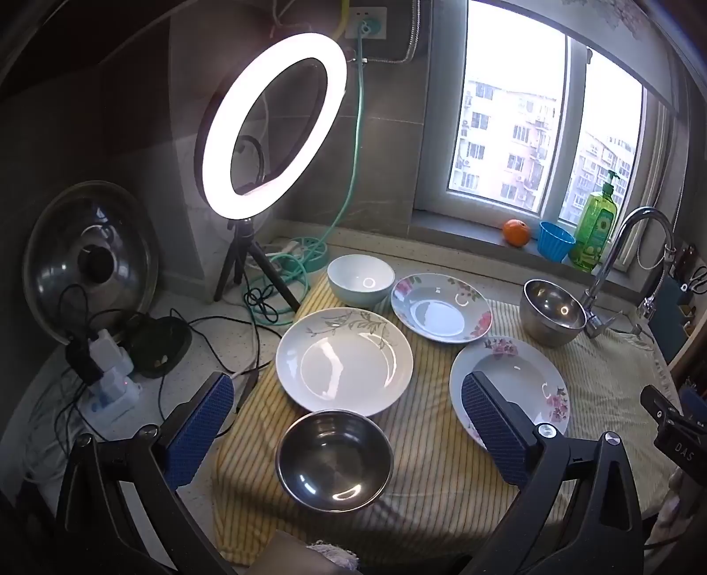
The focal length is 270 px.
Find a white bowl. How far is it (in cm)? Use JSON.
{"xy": [359, 280], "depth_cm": 47.2}
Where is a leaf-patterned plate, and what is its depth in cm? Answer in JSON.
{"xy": [340, 358], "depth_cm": 37.9}
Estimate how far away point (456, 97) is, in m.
0.495
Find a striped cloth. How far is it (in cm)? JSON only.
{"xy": [445, 496], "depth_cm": 22.9}
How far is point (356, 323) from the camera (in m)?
0.416
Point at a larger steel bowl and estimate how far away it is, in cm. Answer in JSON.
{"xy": [335, 458], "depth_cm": 25.0}
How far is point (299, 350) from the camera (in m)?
0.372
